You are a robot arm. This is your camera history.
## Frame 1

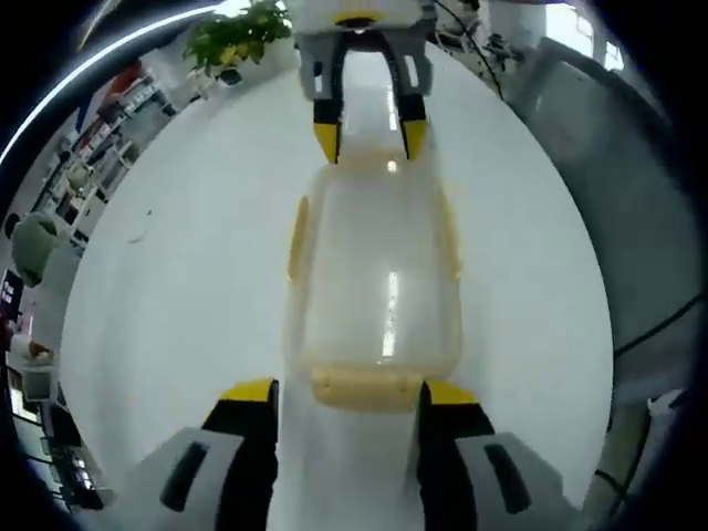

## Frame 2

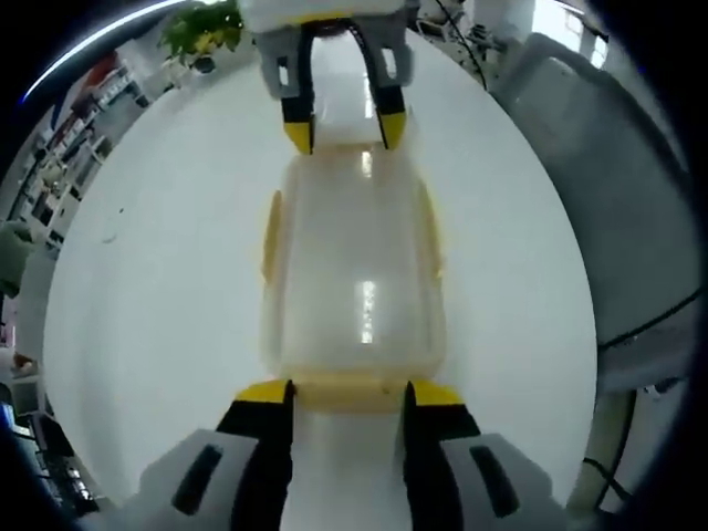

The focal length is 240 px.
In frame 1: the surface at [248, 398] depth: 8.5cm
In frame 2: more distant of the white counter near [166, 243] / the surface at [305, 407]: The white counter near [166, 243]
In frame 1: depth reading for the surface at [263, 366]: 14.6cm
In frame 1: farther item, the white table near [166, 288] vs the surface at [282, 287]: The white table near [166, 288]
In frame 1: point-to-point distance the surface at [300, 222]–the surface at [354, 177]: 6.5cm
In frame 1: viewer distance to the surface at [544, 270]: 13.2cm
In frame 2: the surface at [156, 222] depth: 19.9cm
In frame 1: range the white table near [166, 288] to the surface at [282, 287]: 15.4cm
